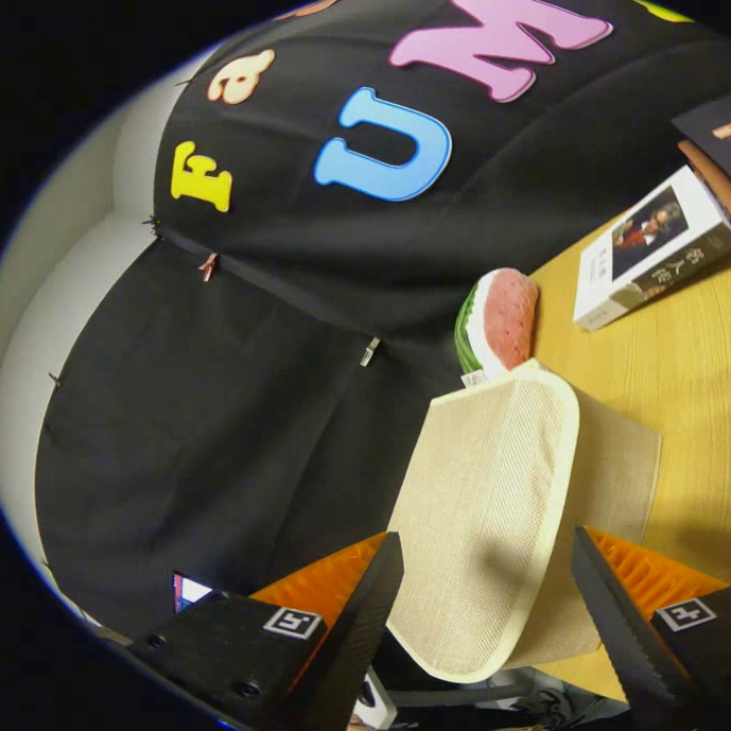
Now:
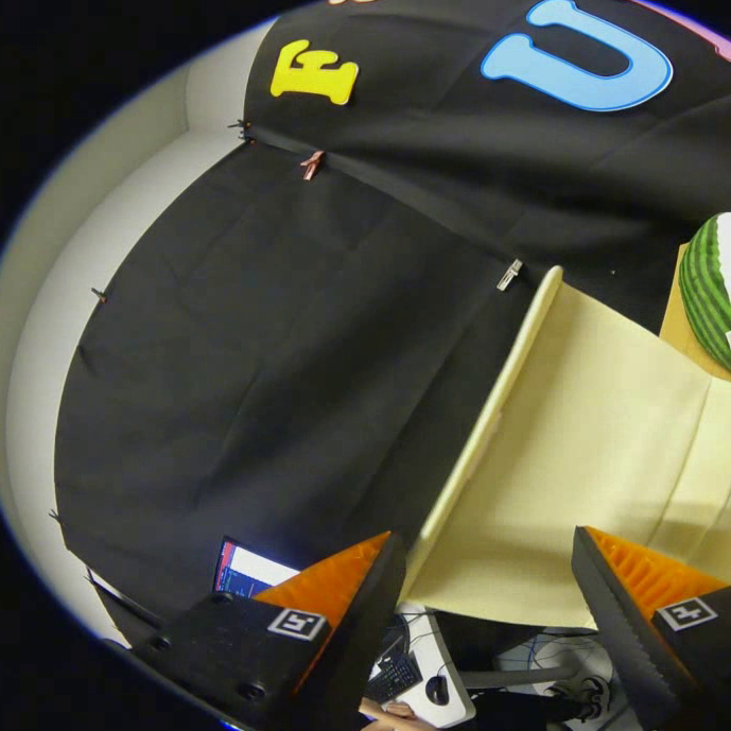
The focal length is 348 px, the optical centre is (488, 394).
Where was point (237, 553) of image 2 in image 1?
[185, 584]
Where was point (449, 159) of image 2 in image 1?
[306, 260]
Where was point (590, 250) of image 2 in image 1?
[426, 320]
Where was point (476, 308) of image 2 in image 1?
[345, 383]
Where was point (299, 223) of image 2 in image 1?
[204, 321]
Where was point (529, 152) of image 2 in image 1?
[359, 248]
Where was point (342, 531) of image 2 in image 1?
[266, 573]
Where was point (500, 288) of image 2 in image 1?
[363, 363]
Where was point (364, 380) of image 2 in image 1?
[263, 448]
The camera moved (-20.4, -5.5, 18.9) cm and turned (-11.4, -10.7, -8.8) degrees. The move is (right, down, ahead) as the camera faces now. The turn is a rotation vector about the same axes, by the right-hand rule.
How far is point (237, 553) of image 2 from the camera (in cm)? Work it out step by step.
Match in image 1: (185, 584)
Lens distortion: too large to triangulate
Depth by eye: about 45.7 cm
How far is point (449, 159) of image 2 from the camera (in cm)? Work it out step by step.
Match in image 1: (306, 260)
Lens distortion: too large to triangulate
Depth by eye: about 65.7 cm
